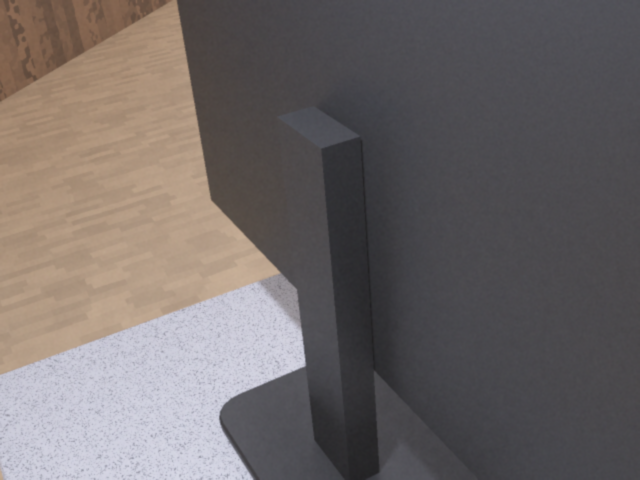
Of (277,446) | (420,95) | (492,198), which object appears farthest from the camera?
(277,446)

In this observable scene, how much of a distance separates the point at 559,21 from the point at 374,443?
0.37 metres

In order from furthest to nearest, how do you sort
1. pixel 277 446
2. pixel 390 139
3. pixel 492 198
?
pixel 277 446 > pixel 390 139 > pixel 492 198

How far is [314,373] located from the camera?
575 mm

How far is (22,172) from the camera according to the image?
10.215 feet

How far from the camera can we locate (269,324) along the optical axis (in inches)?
30.35

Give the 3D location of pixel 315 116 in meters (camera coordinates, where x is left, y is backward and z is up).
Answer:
(0.003, -0.480, 0.073)

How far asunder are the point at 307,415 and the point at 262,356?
0.10 m

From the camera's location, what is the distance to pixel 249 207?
0.67 meters

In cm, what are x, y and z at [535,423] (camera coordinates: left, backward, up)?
(-10.3, -38.8, -8.8)

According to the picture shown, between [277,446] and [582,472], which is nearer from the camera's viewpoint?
[582,472]

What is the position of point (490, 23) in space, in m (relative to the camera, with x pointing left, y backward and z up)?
(-0.068, -0.324, 0.086)

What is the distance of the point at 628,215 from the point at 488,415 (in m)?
0.17

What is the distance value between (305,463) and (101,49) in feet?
13.38

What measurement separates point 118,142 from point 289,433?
2.82 meters

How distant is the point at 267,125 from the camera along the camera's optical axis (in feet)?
1.89

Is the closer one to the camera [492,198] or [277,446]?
[492,198]

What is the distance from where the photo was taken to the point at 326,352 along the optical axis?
0.54 meters

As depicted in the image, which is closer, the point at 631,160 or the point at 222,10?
the point at 631,160

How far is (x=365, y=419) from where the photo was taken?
0.56 m

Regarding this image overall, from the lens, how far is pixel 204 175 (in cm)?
296.9

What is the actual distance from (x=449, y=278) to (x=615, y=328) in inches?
4.46

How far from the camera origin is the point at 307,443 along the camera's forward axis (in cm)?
62.4
